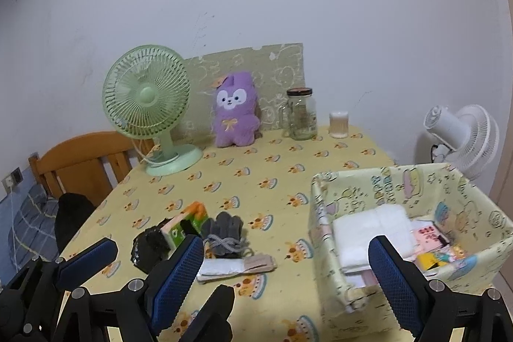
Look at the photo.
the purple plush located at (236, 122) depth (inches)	24
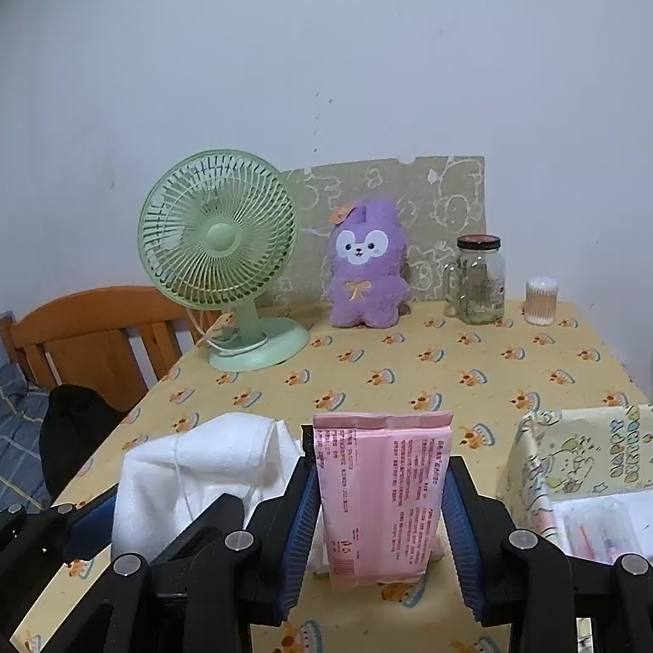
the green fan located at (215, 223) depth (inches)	16
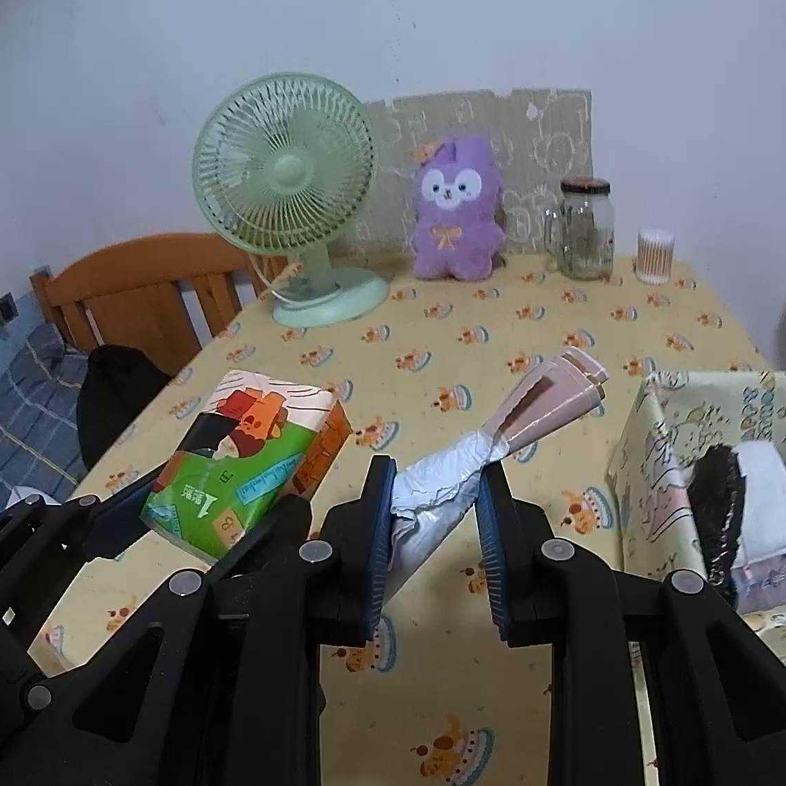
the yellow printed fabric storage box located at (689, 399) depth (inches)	9
